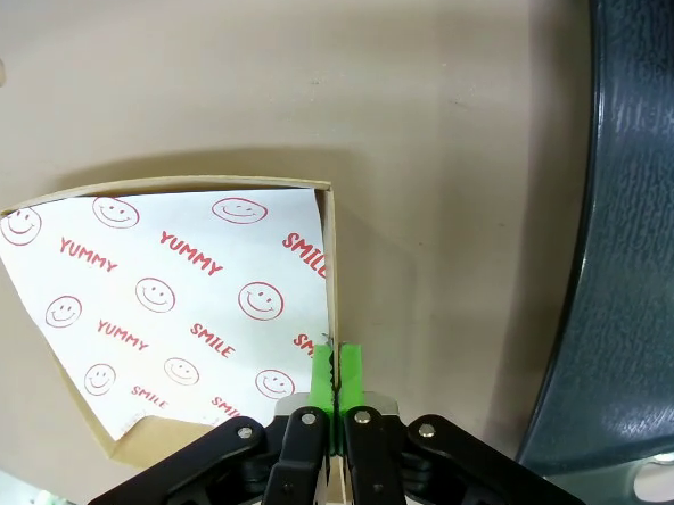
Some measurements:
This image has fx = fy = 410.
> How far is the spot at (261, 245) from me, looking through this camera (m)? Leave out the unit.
0.137
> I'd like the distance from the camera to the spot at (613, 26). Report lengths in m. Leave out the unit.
0.097
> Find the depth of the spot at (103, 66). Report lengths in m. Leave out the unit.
0.121
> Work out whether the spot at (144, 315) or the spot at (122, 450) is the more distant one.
spot at (122, 450)
